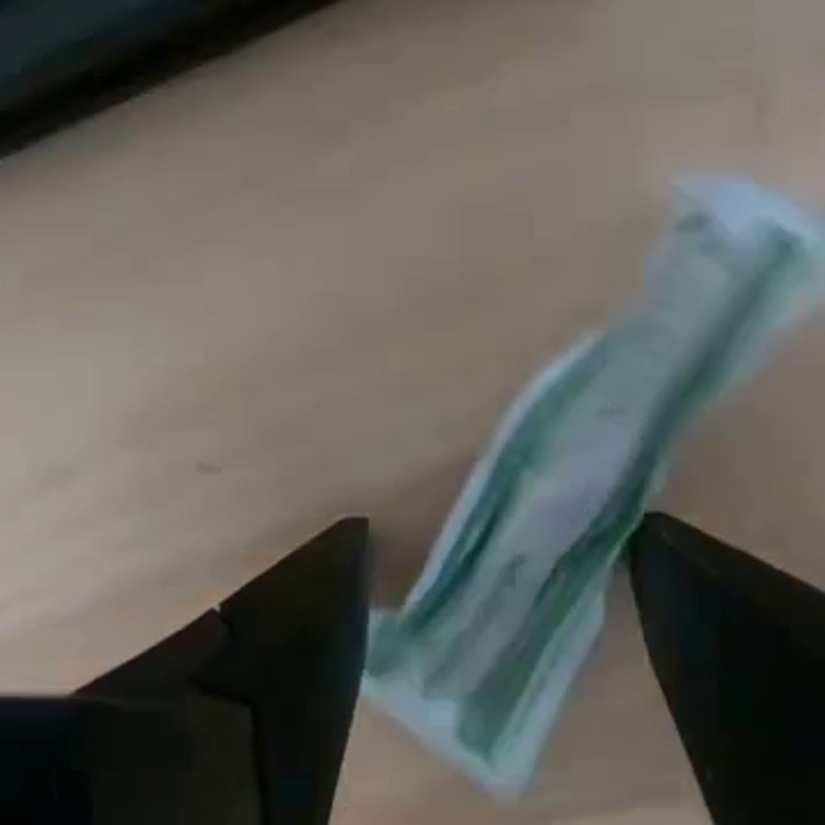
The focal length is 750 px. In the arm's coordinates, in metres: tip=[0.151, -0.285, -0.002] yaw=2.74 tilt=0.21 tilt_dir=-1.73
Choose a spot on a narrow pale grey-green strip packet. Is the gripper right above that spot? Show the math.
Narrow pale grey-green strip packet: at (610, 496)
Where the gripper would land: (497, 535)
Error right in the image ≈ 0.016 m
Error up in the image ≈ 0.007 m
Image right, in the arm's axes = (cos(yaw), sin(yaw)) = (cos(2.74), sin(2.74)) = (-0.920, 0.391)
Image up, in the arm's axes = (-sin(yaw), cos(yaw)) = (-0.391, -0.920)
Move = error right × image right + error up × image up = 0.016 × (-0.920, 0.391) + 0.007 × (-0.391, -0.920) = (-0.017, 0.000) m
Goal = tip + move = (0.151, -0.285) + (-0.017, 0.000) = (0.134, -0.285) m
Distance to move = √((-0.017)² + 0.000²) = 0.017 m
Lined up (within 0.02 m)? 0.017 < 0.02, so yes
